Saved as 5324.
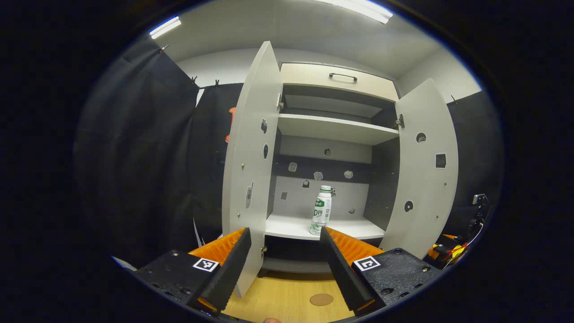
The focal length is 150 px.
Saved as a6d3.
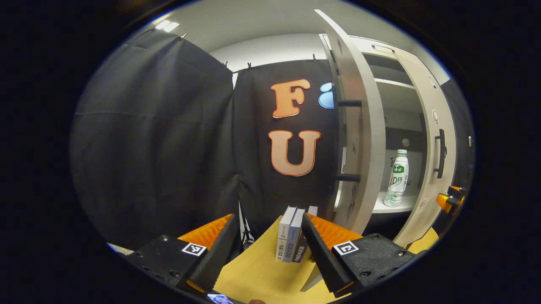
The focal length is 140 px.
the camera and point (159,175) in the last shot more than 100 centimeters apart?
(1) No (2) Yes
(1)
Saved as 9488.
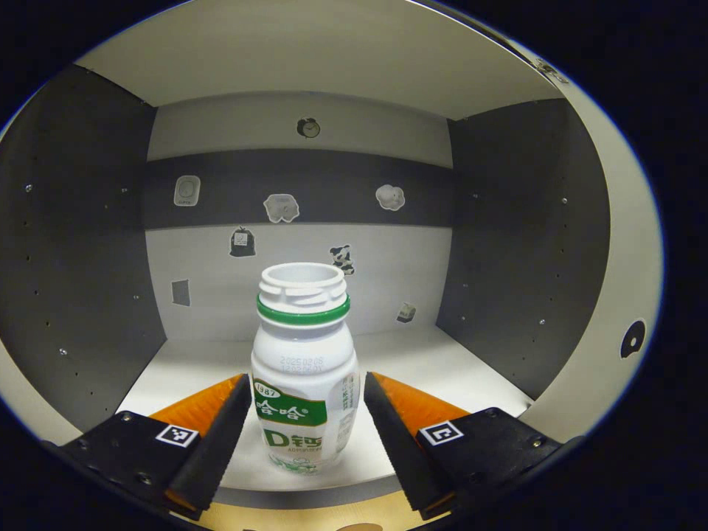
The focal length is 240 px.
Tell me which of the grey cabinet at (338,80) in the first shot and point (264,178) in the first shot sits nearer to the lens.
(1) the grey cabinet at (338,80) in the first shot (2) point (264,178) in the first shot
(2)
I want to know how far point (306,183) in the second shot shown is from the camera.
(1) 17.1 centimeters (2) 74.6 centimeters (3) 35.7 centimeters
(2)
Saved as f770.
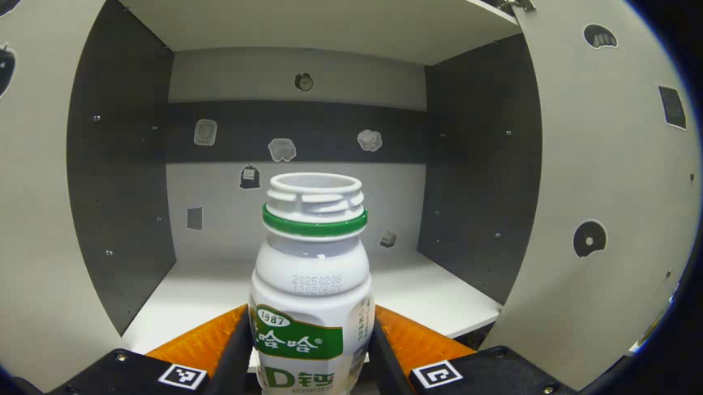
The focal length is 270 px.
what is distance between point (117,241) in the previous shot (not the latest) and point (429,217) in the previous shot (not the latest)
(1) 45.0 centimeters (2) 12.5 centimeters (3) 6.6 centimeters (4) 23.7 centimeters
(1)
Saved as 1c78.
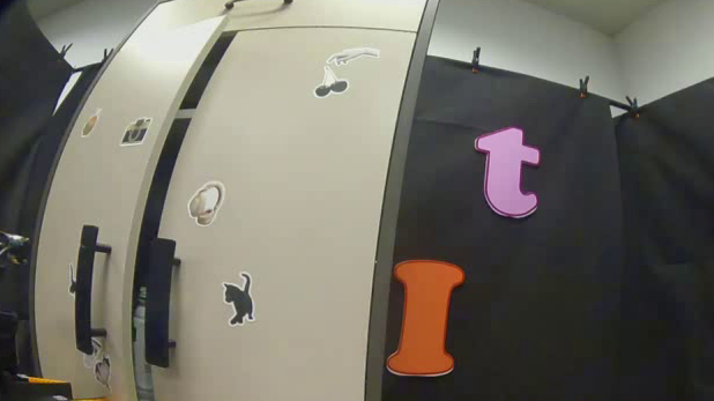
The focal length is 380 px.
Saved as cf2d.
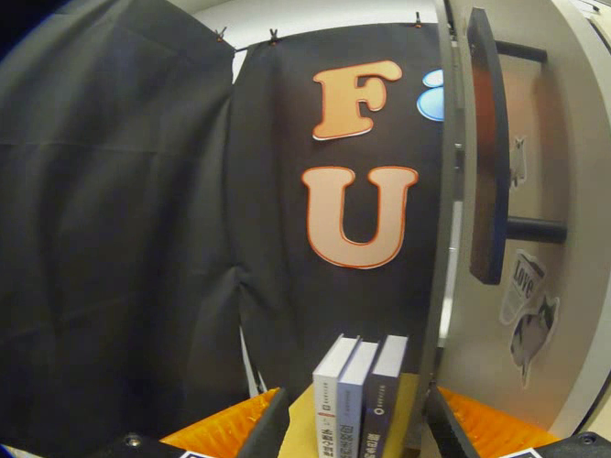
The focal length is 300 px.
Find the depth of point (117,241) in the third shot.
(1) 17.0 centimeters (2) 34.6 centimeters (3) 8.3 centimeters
(1)
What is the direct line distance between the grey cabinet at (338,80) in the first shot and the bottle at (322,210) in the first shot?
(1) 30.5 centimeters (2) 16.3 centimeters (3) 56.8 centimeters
(3)
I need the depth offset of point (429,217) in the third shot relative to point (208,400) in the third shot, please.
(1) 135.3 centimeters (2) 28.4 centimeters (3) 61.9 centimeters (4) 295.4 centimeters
(2)
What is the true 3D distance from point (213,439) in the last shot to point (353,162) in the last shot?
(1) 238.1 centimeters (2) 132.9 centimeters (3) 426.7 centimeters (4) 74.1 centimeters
(4)
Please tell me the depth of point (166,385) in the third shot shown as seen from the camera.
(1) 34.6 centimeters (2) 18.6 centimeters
(2)
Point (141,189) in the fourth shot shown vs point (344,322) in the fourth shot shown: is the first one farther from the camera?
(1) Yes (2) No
(1)
